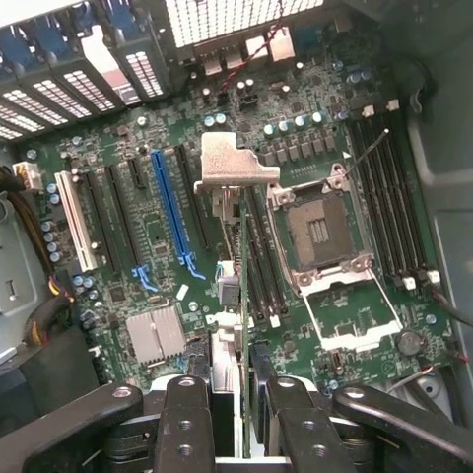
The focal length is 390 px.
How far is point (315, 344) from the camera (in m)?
0.34
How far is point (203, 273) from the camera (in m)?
0.33
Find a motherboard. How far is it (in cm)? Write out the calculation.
Location: (335, 240)
Edge pixels: (72, 278), (419, 193)
Size in pixels = sqrt((419 - 72)^2 + (278 - 193)^2) = 357 px
Actual size ≈ 30.3 cm
Distance from the camera = focal length * actual size / size in pixels = 390 * 30.3 / 357 = 33.1 cm
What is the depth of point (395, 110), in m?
0.32
